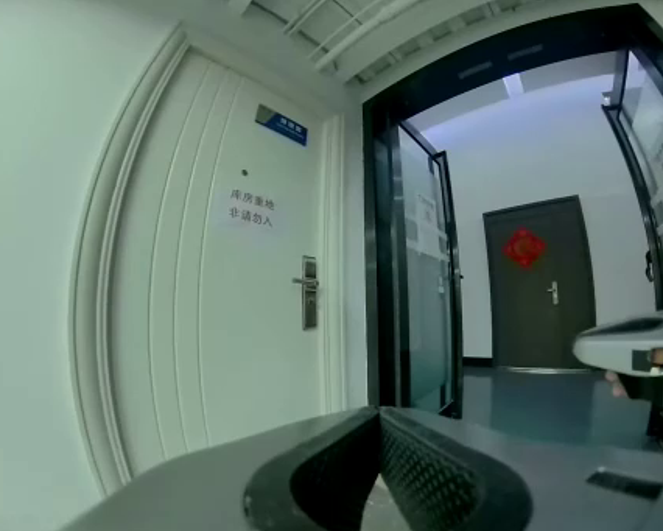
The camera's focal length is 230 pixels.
(1) How far apart, point to point, are pixel x=310, y=279 and pixel x=514, y=206, in meters? A rough figure will do. Just the number.
Solution: 3.37
(2) The paper notice at x=248, y=207: more than 2 meters from the lens or not? (yes/no)
It may not be in the frame, in which case answer "absent".
Solution: no
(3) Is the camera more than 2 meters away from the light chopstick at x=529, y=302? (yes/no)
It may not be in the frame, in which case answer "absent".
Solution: absent
(4) Locate any lock plate with one point. It may not be in the frame, in which case answer "absent".
Solution: x=308, y=291
